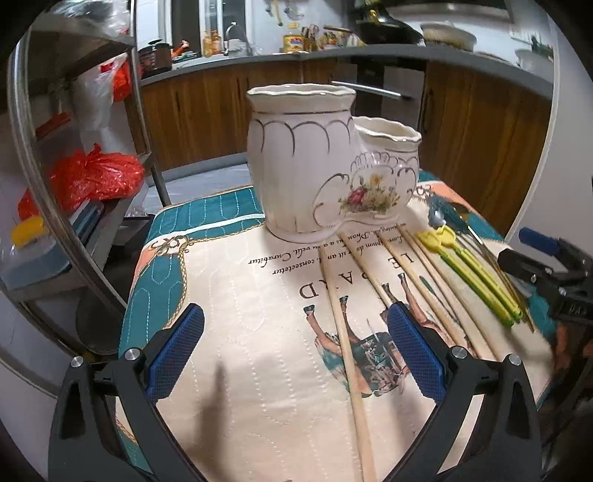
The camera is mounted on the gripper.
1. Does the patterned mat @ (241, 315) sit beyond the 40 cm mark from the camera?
No.
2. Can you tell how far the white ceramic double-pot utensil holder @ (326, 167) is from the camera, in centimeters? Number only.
15.3
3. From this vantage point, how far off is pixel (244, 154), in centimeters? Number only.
151.8
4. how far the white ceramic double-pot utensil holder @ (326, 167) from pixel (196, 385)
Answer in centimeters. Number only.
17.1
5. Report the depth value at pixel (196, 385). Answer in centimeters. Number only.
11.3
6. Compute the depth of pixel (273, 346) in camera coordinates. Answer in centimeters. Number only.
13.8
